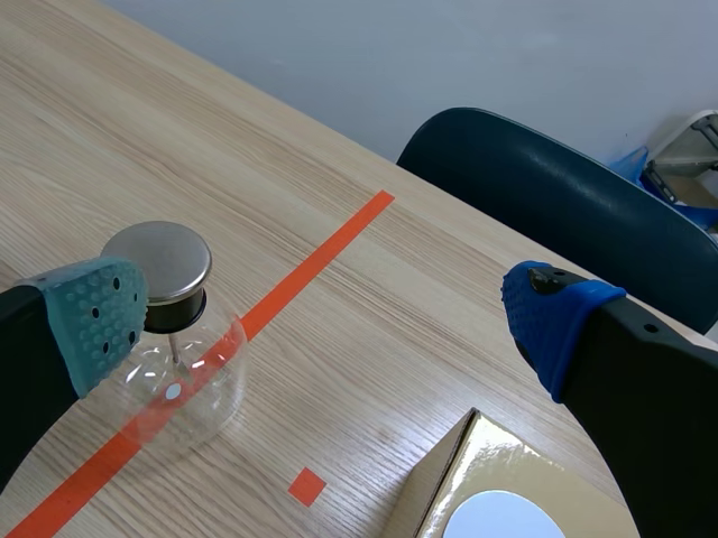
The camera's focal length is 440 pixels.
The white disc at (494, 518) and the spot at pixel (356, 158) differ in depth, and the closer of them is the white disc at (494, 518).
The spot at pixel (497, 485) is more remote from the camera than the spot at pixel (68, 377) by 5.3 inches.
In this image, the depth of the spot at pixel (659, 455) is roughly 2.7 inches.
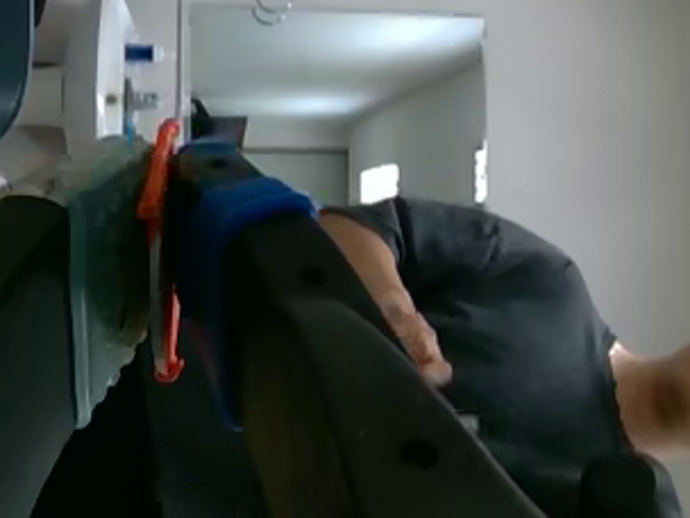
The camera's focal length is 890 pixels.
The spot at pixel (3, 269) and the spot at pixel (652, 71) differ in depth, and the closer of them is the spot at pixel (3, 269).
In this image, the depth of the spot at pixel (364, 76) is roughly 118.4 inches.
